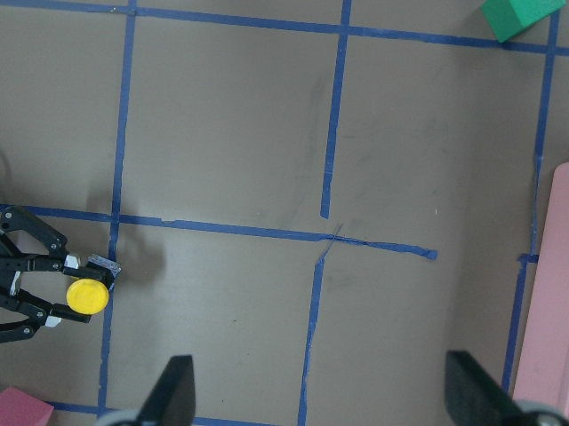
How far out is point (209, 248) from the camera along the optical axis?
484 mm

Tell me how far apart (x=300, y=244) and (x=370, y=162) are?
0.124 metres

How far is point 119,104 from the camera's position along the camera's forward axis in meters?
0.476

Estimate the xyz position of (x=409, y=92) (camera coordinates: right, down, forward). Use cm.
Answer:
(14.1, -13.9, 47.0)

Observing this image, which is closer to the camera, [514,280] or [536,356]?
[536,356]

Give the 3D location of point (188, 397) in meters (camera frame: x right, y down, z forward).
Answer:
(-0.032, 0.061, 0.137)

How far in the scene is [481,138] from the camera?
47.2cm

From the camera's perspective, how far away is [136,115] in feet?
1.564

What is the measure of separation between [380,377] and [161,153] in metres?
0.369

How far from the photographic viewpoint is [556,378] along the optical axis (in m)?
0.410

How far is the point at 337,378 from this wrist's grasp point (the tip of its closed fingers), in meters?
0.360

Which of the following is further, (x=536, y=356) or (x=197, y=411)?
(x=197, y=411)

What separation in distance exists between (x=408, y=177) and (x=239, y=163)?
195mm

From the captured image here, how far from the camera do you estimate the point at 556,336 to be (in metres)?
0.421

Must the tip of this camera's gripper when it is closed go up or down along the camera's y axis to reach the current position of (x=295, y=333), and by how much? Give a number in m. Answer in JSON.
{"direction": "down", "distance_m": 0.083}

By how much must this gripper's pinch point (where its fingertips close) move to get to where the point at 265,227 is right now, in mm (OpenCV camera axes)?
(-36, -42, 321)

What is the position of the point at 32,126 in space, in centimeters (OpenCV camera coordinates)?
(-29.6, -10.3, 48.0)

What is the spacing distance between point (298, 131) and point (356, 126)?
0.221 ft

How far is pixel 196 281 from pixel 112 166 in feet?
0.546

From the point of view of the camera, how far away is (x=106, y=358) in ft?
1.620

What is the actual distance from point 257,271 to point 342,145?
0.176m

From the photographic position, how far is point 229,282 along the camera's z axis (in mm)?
486

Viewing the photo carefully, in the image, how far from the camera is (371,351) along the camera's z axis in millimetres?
487

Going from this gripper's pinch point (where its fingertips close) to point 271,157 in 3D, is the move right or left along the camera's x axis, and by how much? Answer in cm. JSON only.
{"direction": "left", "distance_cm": 2.8}
